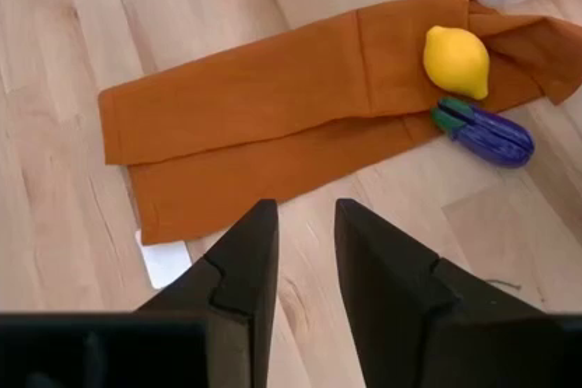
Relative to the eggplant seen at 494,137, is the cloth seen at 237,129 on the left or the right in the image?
left
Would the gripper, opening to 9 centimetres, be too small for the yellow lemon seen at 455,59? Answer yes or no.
no
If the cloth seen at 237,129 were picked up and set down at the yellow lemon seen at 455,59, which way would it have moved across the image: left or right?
right
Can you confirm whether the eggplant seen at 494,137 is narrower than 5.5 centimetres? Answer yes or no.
yes
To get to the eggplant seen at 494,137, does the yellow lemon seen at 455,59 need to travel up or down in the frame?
down
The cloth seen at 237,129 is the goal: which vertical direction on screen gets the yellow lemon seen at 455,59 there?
down
